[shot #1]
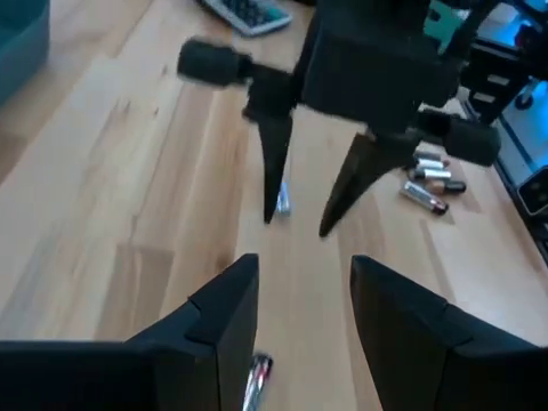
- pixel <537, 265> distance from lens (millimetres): 371
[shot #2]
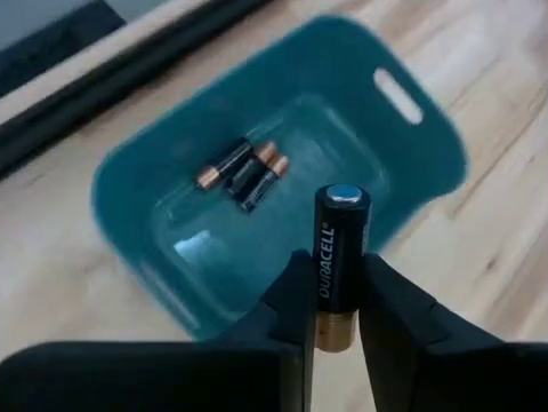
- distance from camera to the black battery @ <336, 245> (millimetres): 90
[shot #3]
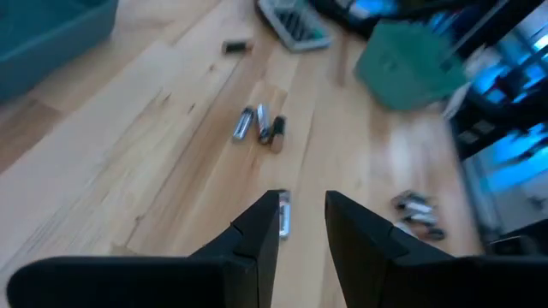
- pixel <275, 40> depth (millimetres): 454
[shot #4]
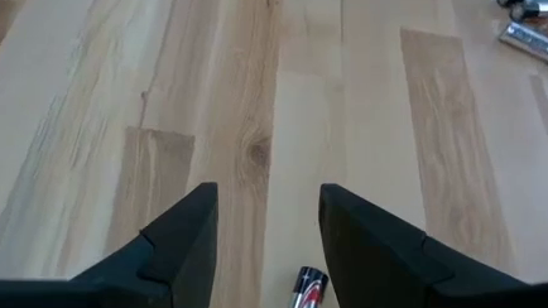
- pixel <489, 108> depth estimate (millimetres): 282
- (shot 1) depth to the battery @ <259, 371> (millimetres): 227
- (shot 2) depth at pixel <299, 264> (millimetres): 94
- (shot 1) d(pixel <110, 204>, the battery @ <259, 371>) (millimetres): 165
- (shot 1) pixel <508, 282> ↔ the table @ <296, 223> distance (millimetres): 211
